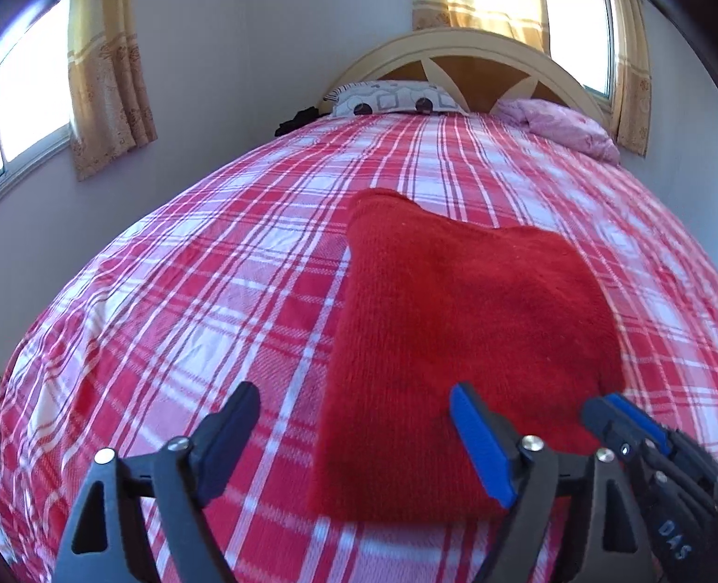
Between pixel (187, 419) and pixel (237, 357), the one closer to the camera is pixel (187, 419).
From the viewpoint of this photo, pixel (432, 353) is 0.131m away.
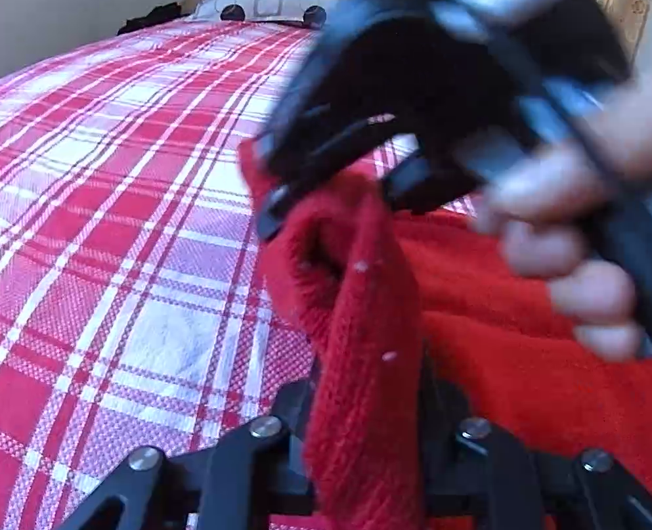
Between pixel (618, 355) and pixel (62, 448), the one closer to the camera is pixel (618, 355).
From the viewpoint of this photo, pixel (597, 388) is 0.160m away.
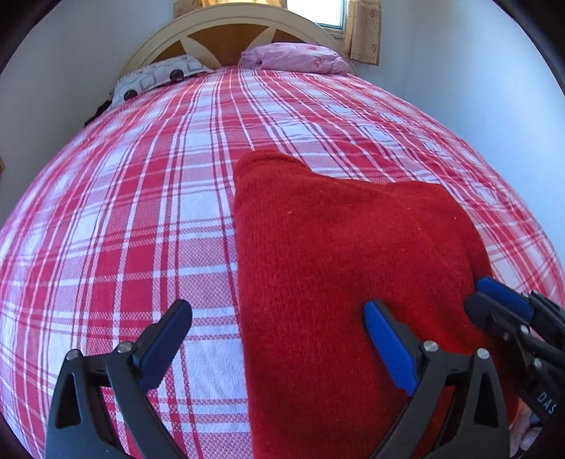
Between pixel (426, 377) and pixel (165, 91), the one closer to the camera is pixel (426, 377).
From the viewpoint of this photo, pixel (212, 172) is 0.249m away.
